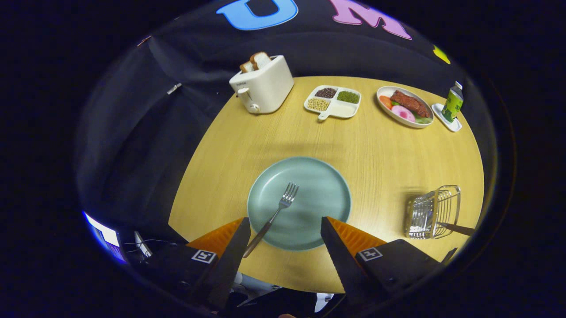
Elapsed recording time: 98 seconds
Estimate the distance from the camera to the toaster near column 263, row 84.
The toaster near column 263, row 84 sits about 339 mm away.

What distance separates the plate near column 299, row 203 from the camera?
Depth: 278 mm.

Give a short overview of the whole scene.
A gripper with two dark and orange fingers reaches over a table set with a round green plate and a fork. Behind the plate are a white toaster holding bread, a divided dish, a plate of food and a small bottle, with a wire basket off to the right. Dark fabric with colourful letters hangs in the background.

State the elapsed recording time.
The elapsed recording time is 98 seconds.

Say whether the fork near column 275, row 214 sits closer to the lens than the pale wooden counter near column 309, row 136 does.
yes

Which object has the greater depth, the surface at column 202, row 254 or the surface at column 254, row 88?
The surface at column 254, row 88.

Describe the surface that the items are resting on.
The items are on a light wood-grain tabletop.

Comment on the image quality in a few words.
Wide fisheye view with dark edges.

